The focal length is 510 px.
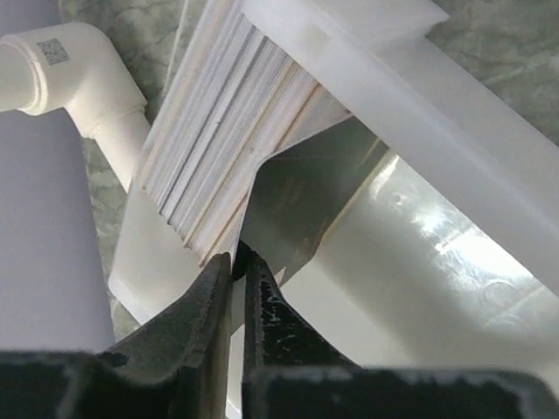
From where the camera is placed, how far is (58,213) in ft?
0.968

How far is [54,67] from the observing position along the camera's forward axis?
200 millimetres

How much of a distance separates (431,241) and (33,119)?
214 mm

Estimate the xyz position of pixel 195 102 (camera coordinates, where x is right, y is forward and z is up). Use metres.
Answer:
(-0.027, 0.159, 0.034)

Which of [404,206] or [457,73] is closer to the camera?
[457,73]

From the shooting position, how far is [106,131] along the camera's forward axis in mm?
223

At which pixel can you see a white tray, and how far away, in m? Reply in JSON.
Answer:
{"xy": [470, 156], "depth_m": 0.094}

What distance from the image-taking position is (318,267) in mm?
221

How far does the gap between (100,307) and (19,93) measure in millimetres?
183

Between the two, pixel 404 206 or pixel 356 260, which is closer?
pixel 404 206

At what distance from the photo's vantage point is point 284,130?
14.6cm

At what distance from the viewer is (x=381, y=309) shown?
0.215 m

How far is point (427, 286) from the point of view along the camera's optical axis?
0.200 meters

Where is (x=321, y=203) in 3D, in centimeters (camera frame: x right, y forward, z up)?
(1.5, 18.5, 0.2)

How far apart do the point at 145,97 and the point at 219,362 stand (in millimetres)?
182

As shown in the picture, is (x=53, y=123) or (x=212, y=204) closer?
(x=212, y=204)

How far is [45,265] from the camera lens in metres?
0.296

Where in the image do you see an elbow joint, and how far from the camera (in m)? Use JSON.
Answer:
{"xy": [72, 62], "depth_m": 0.207}

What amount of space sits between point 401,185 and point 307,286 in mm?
62
